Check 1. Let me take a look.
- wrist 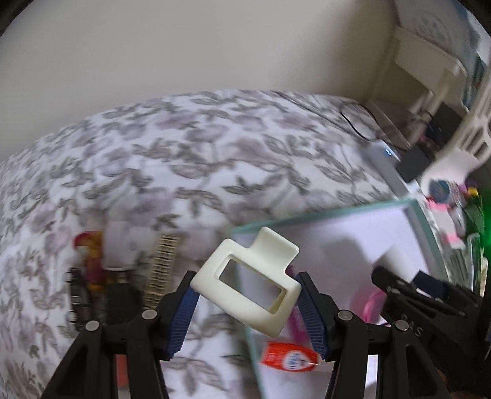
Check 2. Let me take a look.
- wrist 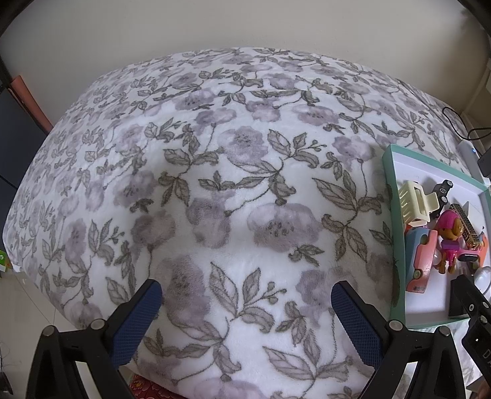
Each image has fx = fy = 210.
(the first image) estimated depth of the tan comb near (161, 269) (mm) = 181
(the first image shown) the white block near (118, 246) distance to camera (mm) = 158
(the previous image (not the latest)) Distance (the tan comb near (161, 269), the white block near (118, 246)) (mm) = 49
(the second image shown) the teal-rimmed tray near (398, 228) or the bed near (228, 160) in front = teal-rimmed tray
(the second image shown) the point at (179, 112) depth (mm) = 321
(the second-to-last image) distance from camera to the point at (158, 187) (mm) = 251
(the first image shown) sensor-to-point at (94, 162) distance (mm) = 274
